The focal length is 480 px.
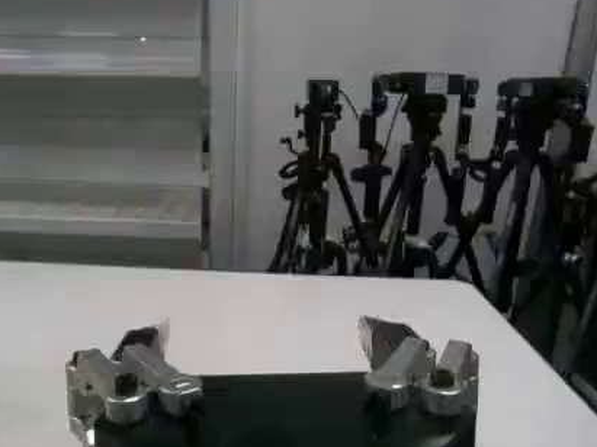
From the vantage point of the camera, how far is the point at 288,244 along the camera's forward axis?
120.7 centimetres

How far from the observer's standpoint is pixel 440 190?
59.02 inches

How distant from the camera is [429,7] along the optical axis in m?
1.549

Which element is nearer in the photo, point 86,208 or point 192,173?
point 86,208

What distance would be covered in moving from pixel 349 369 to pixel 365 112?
847mm

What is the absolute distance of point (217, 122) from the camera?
141.5cm

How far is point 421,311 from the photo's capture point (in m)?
0.573

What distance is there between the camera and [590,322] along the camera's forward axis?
128.7 cm

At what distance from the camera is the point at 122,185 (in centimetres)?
145.1

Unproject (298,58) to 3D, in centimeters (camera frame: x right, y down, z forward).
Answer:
(-0.3, -52.5, 154.8)

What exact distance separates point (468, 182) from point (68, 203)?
112.9 centimetres

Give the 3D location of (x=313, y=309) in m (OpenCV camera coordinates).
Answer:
(0.016, 0.100, 0.560)

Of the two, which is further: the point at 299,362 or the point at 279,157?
the point at 279,157

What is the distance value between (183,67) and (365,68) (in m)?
0.722

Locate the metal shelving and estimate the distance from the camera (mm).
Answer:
(19, 208), 1170 mm

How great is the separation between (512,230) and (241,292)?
2.815 ft

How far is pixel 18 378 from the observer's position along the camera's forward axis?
394 millimetres

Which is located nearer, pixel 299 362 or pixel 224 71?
pixel 299 362
